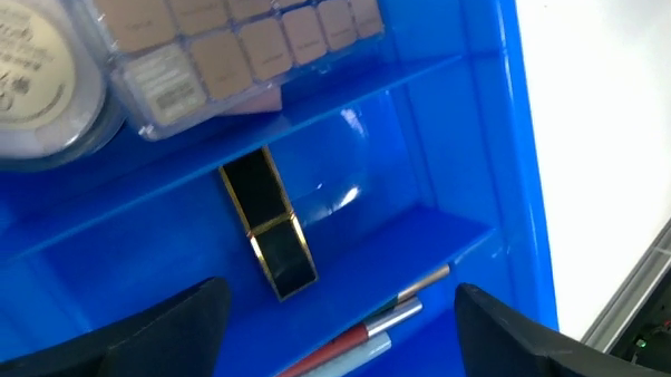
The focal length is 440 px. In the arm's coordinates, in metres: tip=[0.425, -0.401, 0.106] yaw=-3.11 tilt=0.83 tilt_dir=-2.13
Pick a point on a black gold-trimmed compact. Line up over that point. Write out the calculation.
Black gold-trimmed compact: pixel (251, 176)
Where the gripper would land: (277, 253)
Error right in the image: about -0.011 m
Error up in the image: about 0.034 m
Image right, in the arm's axes = (cos(yaw), sin(yaw)) = (cos(-3.11), sin(-3.11)) = (-1.000, -0.032)
Image up, in the arm's axes = (-sin(yaw), cos(yaw)) = (0.032, -1.000)
Move = error right * image right + error up * image up = -0.011 * (-1.000, -0.032) + 0.034 * (0.032, -1.000) = (0.012, -0.034) m
Target = tip + move = (0.425, -0.401) + (0.012, -0.034) = (0.437, -0.435) m
Distance to move = sqrt(0.012^2 + (-0.034)^2) = 0.036 m
Lined up to begin with (within 0.02 m)? 0.036 >= 0.02, so no
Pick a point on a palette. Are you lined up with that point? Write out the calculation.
Palette: pixel (192, 42)
Where the gripper would land: (277, 253)
Error right in the image: about -0.037 m
Error up in the image: about 0.079 m
Image right, in the arm's axes = (cos(yaw), sin(yaw)) = (cos(-3.11), sin(-3.11)) = (-1.000, -0.032)
Image up, in the arm's axes = (-sin(yaw), cos(yaw)) = (0.032, -1.000)
Move = error right * image right + error up * image up = -0.037 * (-1.000, -0.032) + 0.079 * (0.032, -1.000) = (0.040, -0.078) m
Target = tip + move = (0.425, -0.401) + (0.040, -0.078) = (0.465, -0.479) m
Distance to move = sqrt(0.040^2 + (-0.078)^2) = 0.088 m
Lined up (within 0.02 m)? 0.088 >= 0.02, so no
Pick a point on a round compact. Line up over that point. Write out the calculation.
Round compact: pixel (60, 115)
Where the gripper would land: (277, 253)
Error right in the image: about -0.075 m
Error up in the image: about 0.056 m
Image right, in the arm's axes = (cos(yaw), sin(yaw)) = (cos(-3.11), sin(-3.11)) = (-1.000, -0.032)
Image up, in the arm's axes = (-sin(yaw), cos(yaw)) = (0.032, -1.000)
Move = error right * image right + error up * image up = -0.075 * (-1.000, -0.032) + 0.056 * (0.032, -1.000) = (0.077, -0.054) m
Target = tip + move = (0.425, -0.401) + (0.077, -0.054) = (0.502, -0.455) m
Distance to move = sqrt(0.077^2 + (-0.054)^2) = 0.094 m
Lined up to begin with (within 0.02 m)? 0.094 >= 0.02, so no
